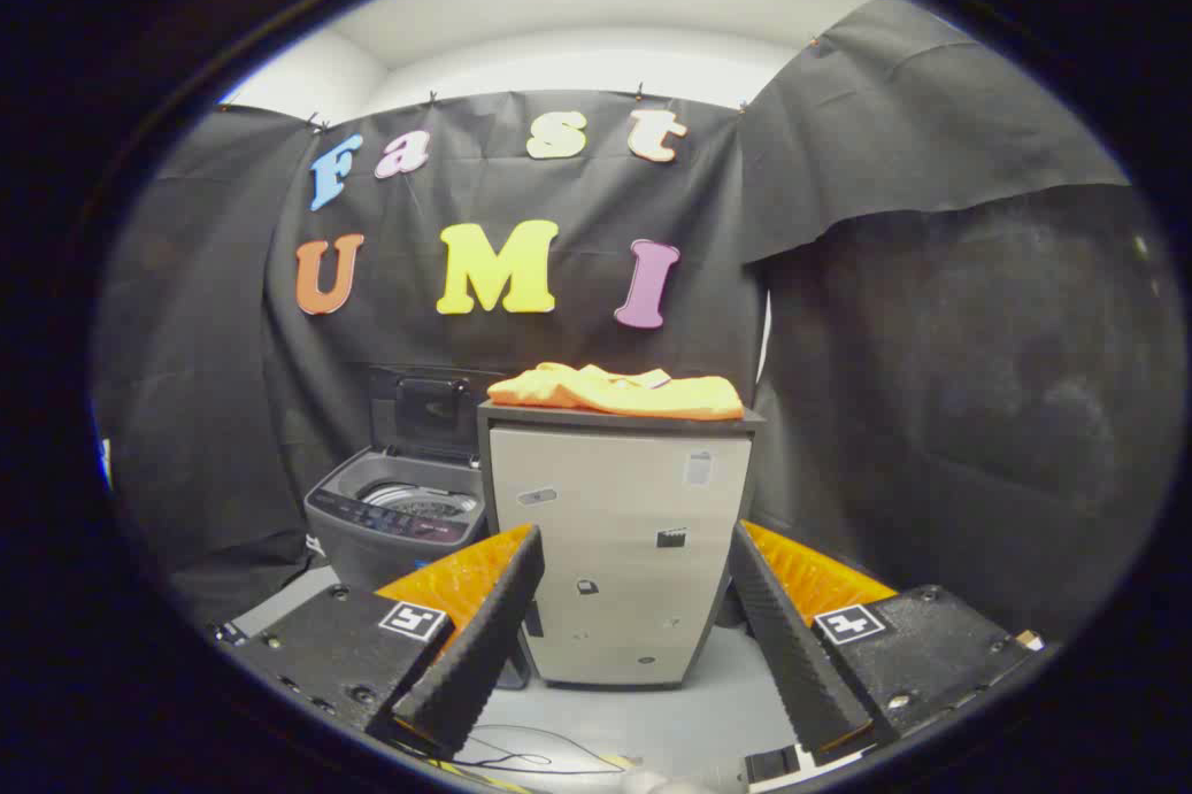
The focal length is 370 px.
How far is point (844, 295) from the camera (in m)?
0.70
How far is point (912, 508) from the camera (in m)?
0.50
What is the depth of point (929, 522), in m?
0.46
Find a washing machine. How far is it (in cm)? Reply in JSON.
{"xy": [397, 517], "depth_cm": 50.0}
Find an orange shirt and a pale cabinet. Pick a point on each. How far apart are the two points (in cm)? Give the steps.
Orange shirt: at (618, 391), depth ≈ 55.5 cm
Pale cabinet: at (615, 542), depth ≈ 53.8 cm
Difference in the image plane ≈ 27.7 cm
Depth difference = 55.5 - 53.8 = 1.7 cm
Distance = sqrt(difference in the image plane^2 + depth difference^2) = sqrt(27.7^2 + 1.7^2) = 27.8 cm
